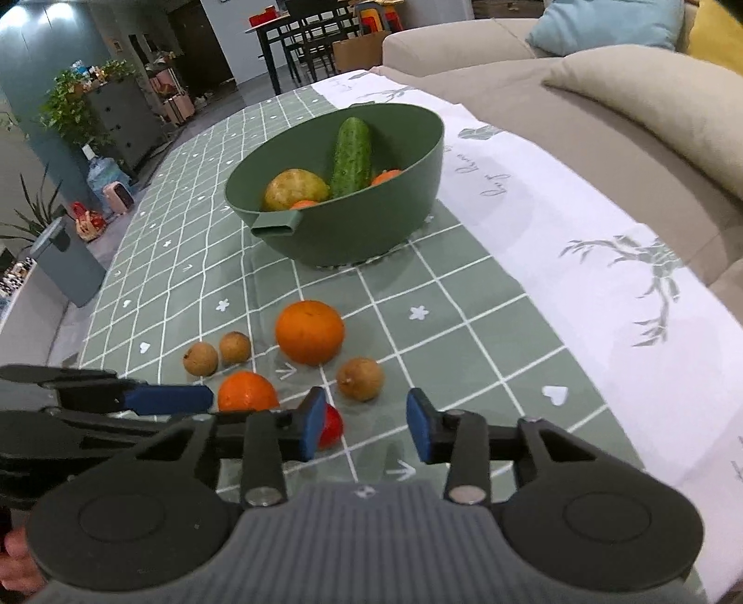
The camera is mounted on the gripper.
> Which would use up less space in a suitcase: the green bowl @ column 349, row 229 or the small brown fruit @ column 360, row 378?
The small brown fruit.
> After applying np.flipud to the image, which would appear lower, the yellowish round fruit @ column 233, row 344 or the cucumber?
The cucumber.
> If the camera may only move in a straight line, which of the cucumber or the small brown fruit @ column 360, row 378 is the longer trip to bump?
The cucumber.
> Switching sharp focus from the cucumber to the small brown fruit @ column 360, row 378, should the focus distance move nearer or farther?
Nearer.
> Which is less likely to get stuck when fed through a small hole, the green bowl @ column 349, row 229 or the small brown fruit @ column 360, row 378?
The small brown fruit.
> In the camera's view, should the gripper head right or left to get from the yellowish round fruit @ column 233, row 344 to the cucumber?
Right.
